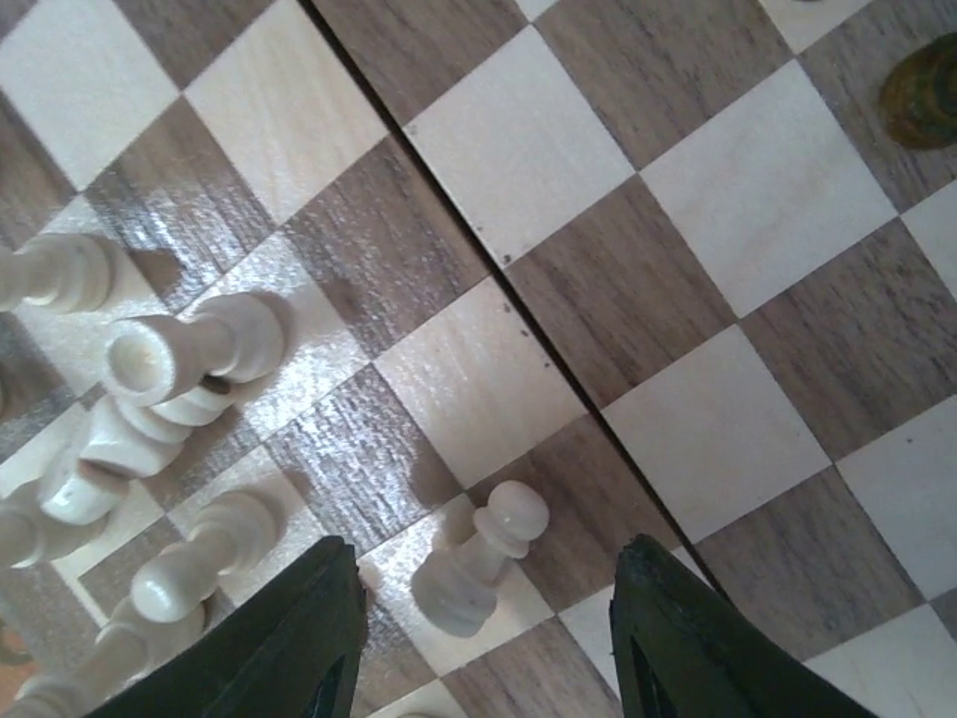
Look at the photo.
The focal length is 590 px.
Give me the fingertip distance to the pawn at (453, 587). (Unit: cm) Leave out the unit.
1.1
